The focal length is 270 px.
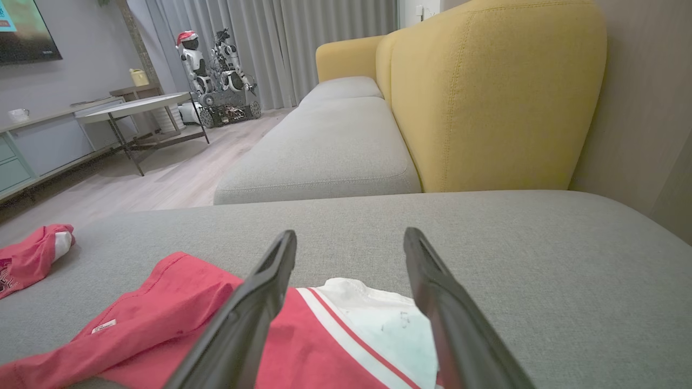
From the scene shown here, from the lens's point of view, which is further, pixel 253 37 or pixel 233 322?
pixel 253 37

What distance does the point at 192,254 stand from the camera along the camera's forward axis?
0.384 m

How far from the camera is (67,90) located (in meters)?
2.206

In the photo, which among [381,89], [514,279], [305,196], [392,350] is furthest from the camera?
[381,89]

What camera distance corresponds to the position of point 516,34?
0.441 metres

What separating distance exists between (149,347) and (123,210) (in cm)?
162.3

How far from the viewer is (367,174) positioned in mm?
669

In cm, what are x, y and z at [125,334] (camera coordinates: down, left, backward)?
(11.1, 20.6, -24.0)

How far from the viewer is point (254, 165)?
2.479 ft

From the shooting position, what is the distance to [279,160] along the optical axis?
2.478 ft

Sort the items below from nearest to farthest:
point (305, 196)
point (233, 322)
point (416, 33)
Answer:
point (233, 322) < point (305, 196) < point (416, 33)

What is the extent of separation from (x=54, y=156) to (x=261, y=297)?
108.32 inches

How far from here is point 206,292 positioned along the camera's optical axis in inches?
10.32

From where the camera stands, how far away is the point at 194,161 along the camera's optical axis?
206.0cm

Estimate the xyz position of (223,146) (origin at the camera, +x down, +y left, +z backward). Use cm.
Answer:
(-61.4, 108.7, -233.3)

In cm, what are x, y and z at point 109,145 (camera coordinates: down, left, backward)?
(-62.4, 207.4, -226.1)

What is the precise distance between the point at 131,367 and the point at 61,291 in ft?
0.787

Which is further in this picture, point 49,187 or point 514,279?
point 49,187

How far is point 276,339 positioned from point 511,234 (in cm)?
31.6

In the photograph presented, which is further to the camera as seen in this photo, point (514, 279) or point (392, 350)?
point (514, 279)

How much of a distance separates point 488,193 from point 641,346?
0.308 m

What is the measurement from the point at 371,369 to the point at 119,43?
4.054 metres

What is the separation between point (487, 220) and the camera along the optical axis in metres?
0.385
